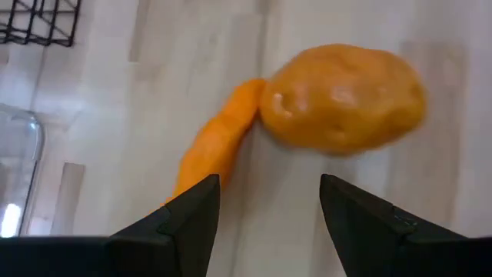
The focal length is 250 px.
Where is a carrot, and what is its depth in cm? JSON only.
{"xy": [215, 138], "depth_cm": 16.5}
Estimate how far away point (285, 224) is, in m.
0.182
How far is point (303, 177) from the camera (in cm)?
18.3
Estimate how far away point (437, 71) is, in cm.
17.3
